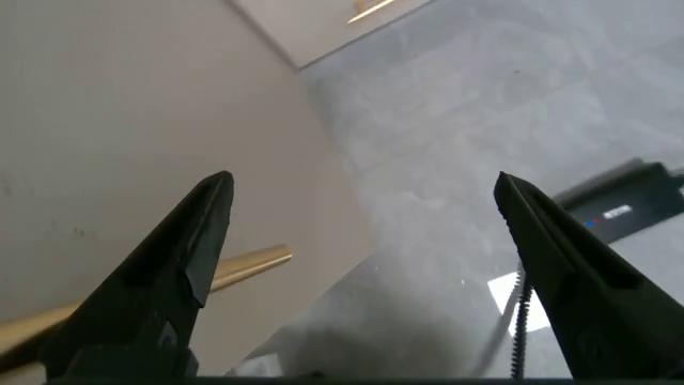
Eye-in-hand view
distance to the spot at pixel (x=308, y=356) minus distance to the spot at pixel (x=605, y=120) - 11.5 centimeters.
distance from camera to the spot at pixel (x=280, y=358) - 79.1 centimeters.
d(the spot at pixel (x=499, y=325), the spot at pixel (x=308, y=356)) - 41.1 centimeters.
